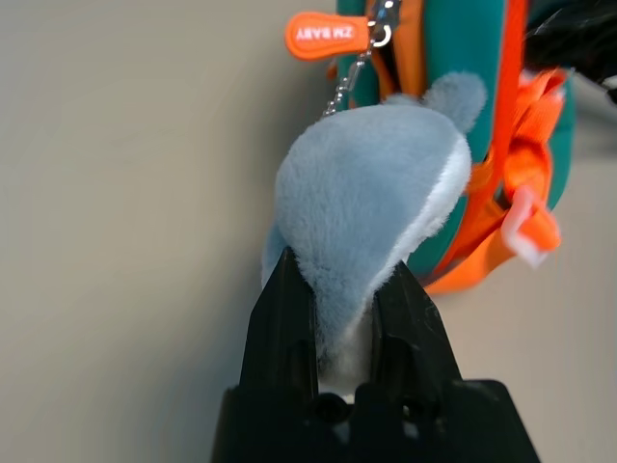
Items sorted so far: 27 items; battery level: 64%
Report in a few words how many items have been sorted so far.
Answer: 27 items
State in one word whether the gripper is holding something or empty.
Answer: Holding
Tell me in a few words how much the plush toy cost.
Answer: Can't tell from the photo.
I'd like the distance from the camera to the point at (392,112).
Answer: 11.9 cm
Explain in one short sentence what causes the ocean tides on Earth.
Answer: Tides are caused mainly by the Moon's gravity, with help from the Sun's.
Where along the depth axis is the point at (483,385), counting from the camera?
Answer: 6.5 cm
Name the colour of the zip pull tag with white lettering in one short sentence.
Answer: The zip pull tag is orange.
